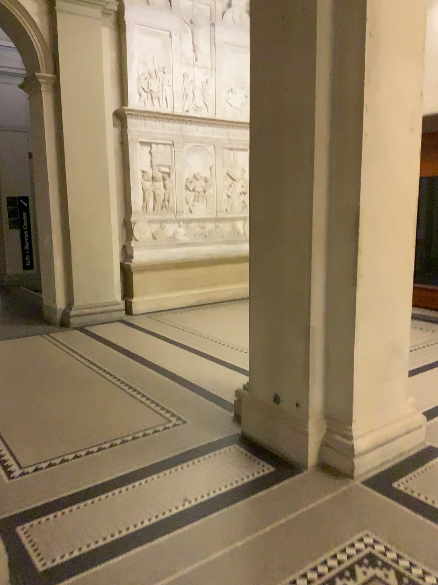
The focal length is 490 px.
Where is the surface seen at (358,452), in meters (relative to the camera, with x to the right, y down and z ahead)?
(0.81, 0.96, 2.81)

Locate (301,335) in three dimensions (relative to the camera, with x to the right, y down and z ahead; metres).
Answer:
(0.49, 0.29, 2.87)

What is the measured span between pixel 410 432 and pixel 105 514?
192cm

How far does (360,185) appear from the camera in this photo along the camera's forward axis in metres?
2.67

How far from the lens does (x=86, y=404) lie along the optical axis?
3768 millimetres

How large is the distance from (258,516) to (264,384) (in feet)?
3.00

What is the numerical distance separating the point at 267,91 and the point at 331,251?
101cm

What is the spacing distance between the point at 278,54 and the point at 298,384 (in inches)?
75.0

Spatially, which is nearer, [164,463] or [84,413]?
[164,463]

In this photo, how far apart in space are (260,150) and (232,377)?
2.19m

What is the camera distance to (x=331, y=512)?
2.43 meters

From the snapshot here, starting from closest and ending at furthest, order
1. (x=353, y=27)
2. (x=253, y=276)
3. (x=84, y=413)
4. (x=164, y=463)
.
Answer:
(x=353, y=27) < (x=164, y=463) < (x=253, y=276) < (x=84, y=413)

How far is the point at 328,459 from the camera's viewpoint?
2.84 m

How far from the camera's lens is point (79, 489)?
2.65 metres

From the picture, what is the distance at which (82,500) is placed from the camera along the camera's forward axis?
2.55 metres

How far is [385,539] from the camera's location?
87.6 inches

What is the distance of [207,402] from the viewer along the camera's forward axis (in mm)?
3816

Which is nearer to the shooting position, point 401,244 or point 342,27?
point 342,27

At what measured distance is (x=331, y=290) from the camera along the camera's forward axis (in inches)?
113

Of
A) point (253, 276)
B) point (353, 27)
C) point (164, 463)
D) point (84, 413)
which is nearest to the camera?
point (353, 27)

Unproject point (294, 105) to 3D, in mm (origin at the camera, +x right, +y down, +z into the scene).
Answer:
(420, -995, 2684)

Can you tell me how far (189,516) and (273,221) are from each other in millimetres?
1692

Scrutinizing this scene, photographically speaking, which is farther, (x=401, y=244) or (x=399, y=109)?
(x=401, y=244)
